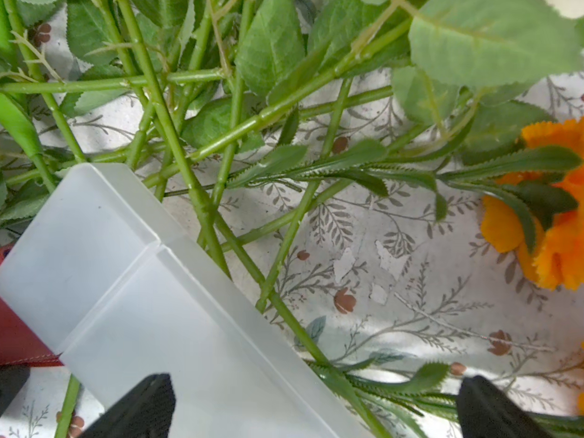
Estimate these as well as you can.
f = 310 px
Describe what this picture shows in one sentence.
Long green stems with leaves lie across a pale patterned surface, with a frosted whitish box at the lower left, a bit of something red at the left edge and orange flowers at the right.
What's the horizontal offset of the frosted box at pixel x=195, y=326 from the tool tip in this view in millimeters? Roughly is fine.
To be in line with the frosted box at pixel x=195, y=326, the fingertips should slide 49 mm left.
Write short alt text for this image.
Green leafy stems and orange blooms beside a frosted box on a printed cover.
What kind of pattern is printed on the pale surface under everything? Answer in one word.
Botanical
